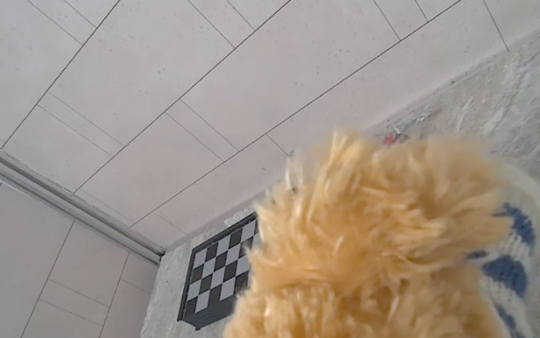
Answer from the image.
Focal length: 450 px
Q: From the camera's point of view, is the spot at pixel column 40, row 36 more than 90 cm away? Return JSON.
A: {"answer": false}
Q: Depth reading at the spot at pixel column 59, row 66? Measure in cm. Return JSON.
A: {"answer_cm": 67.8}
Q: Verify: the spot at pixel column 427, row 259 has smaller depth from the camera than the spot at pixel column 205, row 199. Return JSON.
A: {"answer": true}
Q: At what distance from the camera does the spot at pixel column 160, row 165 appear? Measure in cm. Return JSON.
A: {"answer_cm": 79.0}
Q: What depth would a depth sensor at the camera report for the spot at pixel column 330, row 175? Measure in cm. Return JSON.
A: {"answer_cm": 10.3}
